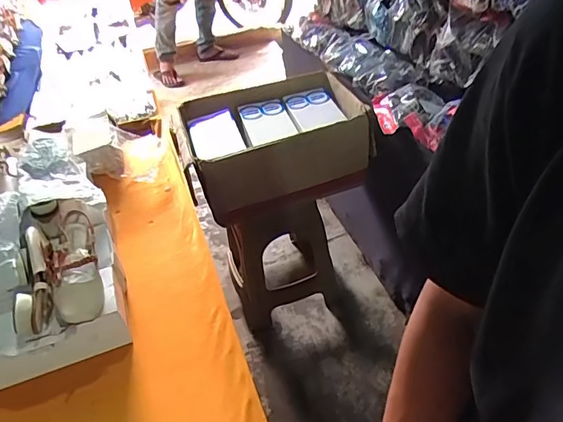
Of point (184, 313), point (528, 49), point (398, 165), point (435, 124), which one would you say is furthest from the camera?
point (398, 165)

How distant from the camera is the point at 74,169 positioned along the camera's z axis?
108.8 centimetres

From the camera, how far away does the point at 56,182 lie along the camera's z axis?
1.012 metres

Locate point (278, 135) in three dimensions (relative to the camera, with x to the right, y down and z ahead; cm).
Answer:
(-1.1, -24.8, 155.9)

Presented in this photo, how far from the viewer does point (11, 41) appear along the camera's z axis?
82.16 inches

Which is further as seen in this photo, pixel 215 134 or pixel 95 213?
pixel 215 134

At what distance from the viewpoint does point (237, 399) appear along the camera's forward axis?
0.777 meters

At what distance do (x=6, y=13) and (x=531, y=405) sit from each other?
8.662 ft

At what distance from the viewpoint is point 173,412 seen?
2.598 ft

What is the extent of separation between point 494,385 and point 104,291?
69.2 centimetres

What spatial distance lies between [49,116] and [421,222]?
1792 millimetres

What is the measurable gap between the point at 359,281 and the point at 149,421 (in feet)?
3.841

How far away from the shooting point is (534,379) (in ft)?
0.985

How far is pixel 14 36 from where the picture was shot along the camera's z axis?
7.046 feet

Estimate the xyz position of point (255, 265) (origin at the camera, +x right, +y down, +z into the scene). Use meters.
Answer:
(-0.084, 0.177, 1.552)

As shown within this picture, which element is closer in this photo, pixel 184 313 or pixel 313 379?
pixel 184 313

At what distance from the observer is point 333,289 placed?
68.47 inches

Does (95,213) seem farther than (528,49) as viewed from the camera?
Yes

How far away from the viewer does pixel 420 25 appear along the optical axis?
1.413 meters

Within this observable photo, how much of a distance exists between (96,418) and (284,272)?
3.923 feet

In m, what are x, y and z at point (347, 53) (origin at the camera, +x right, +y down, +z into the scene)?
(0.226, -0.533, 1.619)

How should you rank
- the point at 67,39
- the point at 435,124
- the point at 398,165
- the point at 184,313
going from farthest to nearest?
the point at 67,39, the point at 398,165, the point at 435,124, the point at 184,313

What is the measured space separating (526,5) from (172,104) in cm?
219.2
